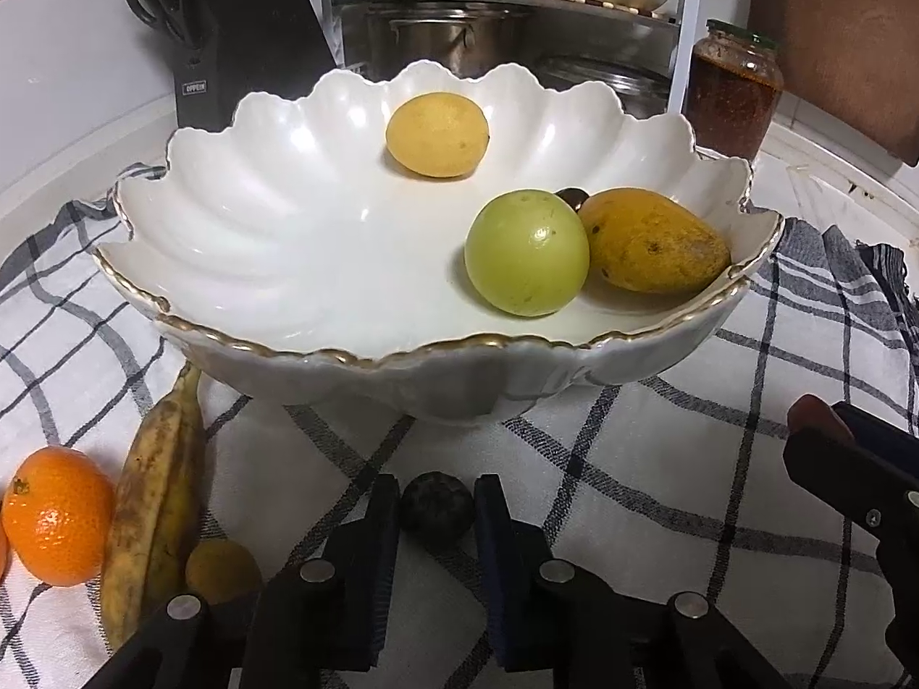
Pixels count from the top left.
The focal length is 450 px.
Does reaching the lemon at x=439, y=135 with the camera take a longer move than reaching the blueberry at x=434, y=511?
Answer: yes
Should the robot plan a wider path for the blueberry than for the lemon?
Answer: no
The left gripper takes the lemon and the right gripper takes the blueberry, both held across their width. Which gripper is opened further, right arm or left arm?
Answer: left arm
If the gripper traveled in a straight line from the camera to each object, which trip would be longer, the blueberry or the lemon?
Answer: the lemon
